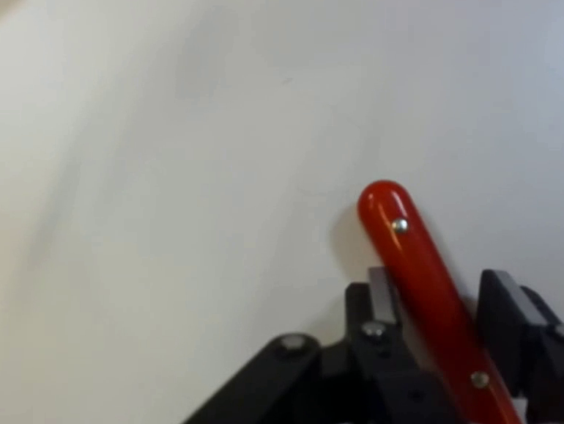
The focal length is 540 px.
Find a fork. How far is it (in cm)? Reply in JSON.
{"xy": [437, 308], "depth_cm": 16.6}
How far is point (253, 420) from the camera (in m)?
0.10
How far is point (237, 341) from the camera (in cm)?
17.1
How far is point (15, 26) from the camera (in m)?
0.19
